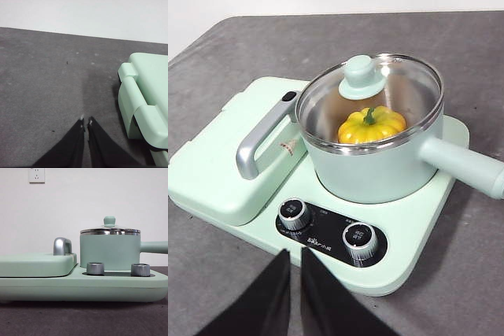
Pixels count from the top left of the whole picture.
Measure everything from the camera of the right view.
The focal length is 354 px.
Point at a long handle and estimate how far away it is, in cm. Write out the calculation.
Location: (469, 168)
Endpoints: (460, 180), (474, 151)
Size in pixels = sqrt((474 - 460)^2 + (180 - 151)^2) = 32 px
Real size: about 2.9 cm
Depth = focal length * real size / size in pixels = 354 * 2.9 / 32 = 32.1 cm
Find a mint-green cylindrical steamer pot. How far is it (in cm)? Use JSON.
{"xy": [374, 169], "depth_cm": 35.3}
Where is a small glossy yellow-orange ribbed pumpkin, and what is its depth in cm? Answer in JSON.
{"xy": [371, 125], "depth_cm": 40.8}
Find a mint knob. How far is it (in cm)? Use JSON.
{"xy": [359, 72], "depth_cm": 34.6}
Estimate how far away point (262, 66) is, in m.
0.806
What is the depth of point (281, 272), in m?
0.101
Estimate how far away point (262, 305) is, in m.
0.084
